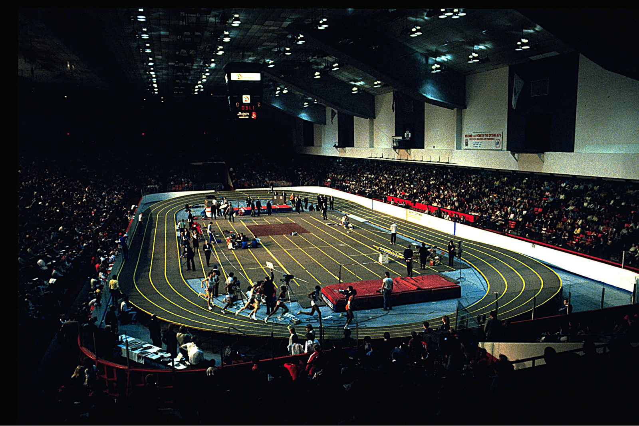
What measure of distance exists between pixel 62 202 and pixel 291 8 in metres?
16.9

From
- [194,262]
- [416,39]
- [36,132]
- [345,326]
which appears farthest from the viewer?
[36,132]

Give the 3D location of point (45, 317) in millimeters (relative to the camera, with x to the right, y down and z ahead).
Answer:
(-6925, 2638, 11938)

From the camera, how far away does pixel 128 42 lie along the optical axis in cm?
2903

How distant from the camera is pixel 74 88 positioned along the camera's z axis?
4062cm

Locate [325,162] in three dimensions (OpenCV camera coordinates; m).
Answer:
(0.75, -6.53, 61.12)

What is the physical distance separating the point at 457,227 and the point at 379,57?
472 inches

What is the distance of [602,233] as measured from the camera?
22.2m

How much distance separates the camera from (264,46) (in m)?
32.1

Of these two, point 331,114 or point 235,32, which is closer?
point 235,32

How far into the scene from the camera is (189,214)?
29.9 meters

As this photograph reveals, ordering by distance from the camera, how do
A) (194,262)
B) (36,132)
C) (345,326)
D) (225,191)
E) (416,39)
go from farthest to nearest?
(225,191) → (36,132) → (416,39) → (194,262) → (345,326)

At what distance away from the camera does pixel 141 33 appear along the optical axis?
25375 mm

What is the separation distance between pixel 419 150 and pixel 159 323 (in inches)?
1185

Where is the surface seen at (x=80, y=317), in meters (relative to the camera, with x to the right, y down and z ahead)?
(-6.12, 2.68, 12.08)

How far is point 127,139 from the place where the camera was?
5972cm

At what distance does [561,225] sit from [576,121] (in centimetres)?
601

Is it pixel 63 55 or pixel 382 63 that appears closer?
pixel 63 55

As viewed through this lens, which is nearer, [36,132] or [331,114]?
[36,132]

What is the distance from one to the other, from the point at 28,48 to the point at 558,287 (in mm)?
26258

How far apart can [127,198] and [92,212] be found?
1412 centimetres

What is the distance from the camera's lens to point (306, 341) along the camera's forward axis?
37.8 ft

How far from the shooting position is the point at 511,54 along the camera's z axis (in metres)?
28.0
